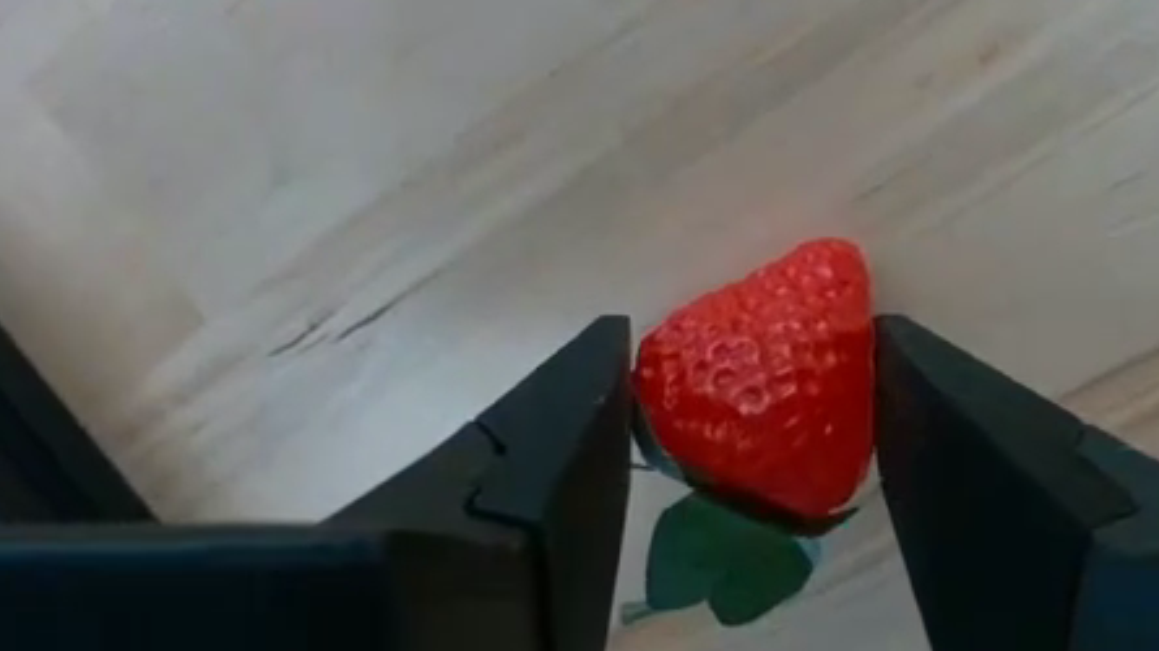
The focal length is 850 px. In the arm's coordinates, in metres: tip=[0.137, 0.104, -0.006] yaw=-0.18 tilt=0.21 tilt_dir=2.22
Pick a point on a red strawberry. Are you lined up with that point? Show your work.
Red strawberry: pixel (756, 384)
Spot straight below the gripper: (767, 360)
Gap right in the picture ≈ 0.000 m
Gap up in the picture ≈ 0.002 m
Picture right, in the arm's axes = (cos(yaw), sin(yaw)) = (cos(-0.18), sin(-0.18)) = (0.984, -0.179)
Picture up, in the arm's axes = (-sin(yaw), cos(yaw)) = (0.179, 0.984)
Move = gap right * picture right + gap up * picture up = 0.000 * (0.984, -0.179) + 0.002 * (0.179, 0.984) = (0.000, 0.002) m
New position = tip + move = (0.137, 0.104) + (0.000, 0.002) = (0.137, 0.106) m
Length of the move = sqrt(0.000^2 + 0.002^2) = 0.002 m
Lined up (within 0.02 m)? 0.002 < 0.02, so yes
